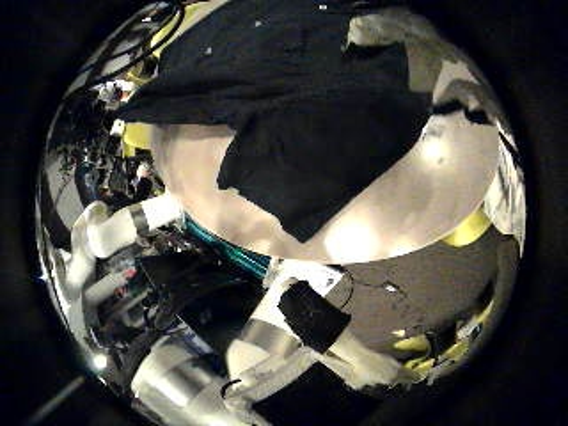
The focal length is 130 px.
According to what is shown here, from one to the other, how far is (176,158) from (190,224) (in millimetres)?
246

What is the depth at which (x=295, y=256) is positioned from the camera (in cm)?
17.7

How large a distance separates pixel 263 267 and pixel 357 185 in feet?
0.919

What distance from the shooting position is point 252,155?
14.2 centimetres

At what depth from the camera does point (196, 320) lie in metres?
0.211

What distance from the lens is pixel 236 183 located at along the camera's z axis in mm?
167

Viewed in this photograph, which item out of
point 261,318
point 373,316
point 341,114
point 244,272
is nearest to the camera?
point 341,114

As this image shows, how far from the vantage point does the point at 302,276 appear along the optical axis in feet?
0.820

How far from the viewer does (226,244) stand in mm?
339

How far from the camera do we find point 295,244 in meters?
0.171

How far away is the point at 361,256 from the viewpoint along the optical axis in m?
0.138

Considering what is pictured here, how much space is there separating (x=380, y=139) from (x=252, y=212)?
16.8cm

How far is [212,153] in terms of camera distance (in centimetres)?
18.0

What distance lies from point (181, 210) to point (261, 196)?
1.194ft

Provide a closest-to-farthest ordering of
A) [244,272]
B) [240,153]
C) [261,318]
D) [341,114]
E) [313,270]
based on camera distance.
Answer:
[341,114]
[240,153]
[261,318]
[313,270]
[244,272]

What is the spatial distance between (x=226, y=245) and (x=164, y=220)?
22.6 centimetres

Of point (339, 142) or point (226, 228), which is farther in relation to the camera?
point (226, 228)

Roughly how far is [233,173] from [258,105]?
3.21 inches

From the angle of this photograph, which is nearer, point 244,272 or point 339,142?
point 339,142

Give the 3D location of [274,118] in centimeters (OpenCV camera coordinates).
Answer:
(-0.5, -9.4, 12.1)

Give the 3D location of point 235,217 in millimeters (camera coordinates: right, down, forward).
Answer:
(-69, 12, 201)

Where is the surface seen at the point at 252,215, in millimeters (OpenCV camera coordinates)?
(-37, 9, 185)

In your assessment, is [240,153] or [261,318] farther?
[261,318]
